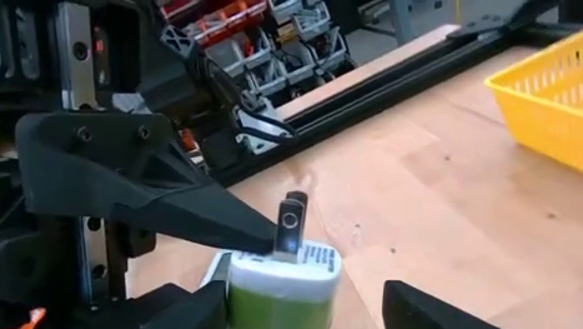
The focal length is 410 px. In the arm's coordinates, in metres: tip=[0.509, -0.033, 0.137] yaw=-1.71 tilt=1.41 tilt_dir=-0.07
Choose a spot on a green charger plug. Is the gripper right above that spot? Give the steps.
Green charger plug: at (279, 314)
Where the gripper would land: (306, 294)
Gap right in the picture ≈ -0.008 m
Gap up in the picture ≈ -0.004 m
Picture right, in the arm's axes = (cos(yaw), sin(yaw)) = (cos(-1.71), sin(-1.71)) = (-0.139, -0.990)
Picture up, in the arm's axes = (-sin(yaw), cos(yaw)) = (0.990, -0.139)
Move = gap right × picture right + gap up × picture up = -0.008 × (-0.139, -0.990) + (-0.004) × (0.990, -0.139) = (-0.003, 0.008) m
Goal = tip + move = (0.509, -0.033) + (-0.003, 0.008) = (0.506, -0.025) m
Distance to move = √((-0.003)² + 0.008²) = 0.009 m
Lined up (within 0.02 m)? 0.009 < 0.02, so yes
